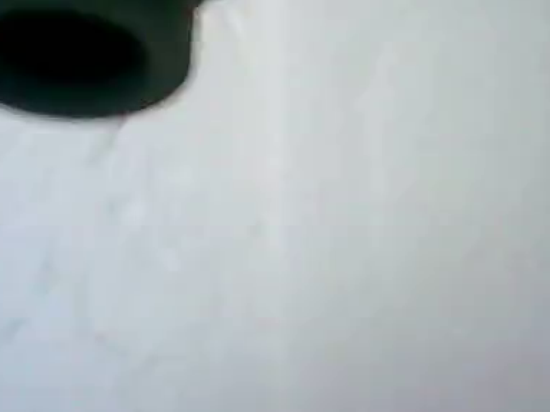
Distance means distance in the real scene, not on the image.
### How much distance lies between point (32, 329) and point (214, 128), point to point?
About 10.6 centimetres.

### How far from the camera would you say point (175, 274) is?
It's 25.7 centimetres away.

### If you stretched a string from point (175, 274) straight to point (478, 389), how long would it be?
I get 12.7 centimetres.

